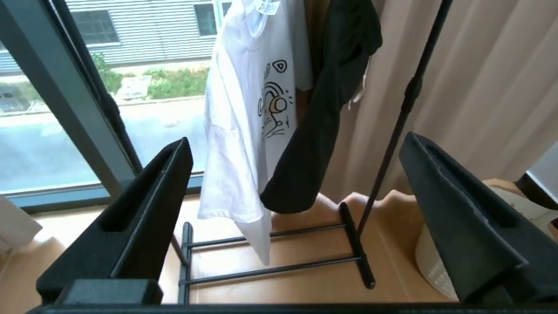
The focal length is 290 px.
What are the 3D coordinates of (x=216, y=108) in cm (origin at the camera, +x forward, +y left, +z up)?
(43.1, 9.3, 7.1)

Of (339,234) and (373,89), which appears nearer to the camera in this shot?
(373,89)

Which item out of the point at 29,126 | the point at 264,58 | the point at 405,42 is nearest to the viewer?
the point at 264,58

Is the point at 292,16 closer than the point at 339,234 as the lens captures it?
Yes

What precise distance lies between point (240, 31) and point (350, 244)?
1.136m

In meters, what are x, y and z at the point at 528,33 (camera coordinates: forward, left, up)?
(0.863, -0.762, 0.367)

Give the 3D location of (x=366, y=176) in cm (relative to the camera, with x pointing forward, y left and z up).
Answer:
(134.4, -42.1, -10.2)

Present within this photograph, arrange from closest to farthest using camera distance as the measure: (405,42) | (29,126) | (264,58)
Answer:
(264,58) → (405,42) → (29,126)

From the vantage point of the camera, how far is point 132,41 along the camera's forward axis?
0.917m

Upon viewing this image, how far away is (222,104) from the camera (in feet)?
1.412

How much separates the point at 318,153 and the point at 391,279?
93.1cm

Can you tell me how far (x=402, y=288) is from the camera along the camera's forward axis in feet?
3.780

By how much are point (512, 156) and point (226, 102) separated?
4.987ft

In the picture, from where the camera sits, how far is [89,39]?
35.14 inches

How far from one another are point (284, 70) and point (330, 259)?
2.989 ft

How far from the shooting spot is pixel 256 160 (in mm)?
565

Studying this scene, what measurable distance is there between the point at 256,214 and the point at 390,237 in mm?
989

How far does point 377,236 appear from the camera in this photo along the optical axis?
1335 mm

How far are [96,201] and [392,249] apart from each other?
1.486m

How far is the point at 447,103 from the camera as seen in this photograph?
1019 mm

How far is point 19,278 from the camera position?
1.301m

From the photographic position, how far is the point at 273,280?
1.204 meters

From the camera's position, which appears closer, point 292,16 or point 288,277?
point 292,16
